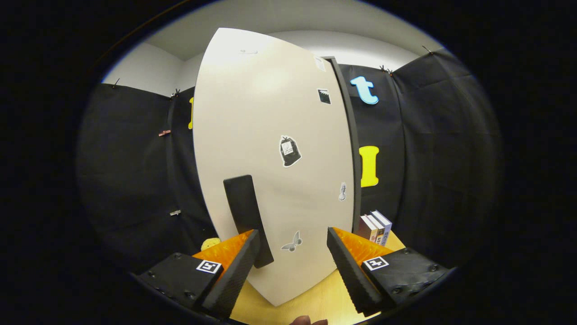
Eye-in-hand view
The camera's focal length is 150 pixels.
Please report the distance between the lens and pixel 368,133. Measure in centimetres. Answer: 89.7 centimetres or so.
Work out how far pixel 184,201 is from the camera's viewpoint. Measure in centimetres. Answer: About 84.6 centimetres.
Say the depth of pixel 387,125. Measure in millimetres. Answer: The depth is 876 millimetres.
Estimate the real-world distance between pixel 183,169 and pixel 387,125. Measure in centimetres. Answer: ~151.5 centimetres
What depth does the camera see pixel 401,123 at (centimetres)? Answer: Approximately 86.5 centimetres.
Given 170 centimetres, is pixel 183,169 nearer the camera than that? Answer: yes
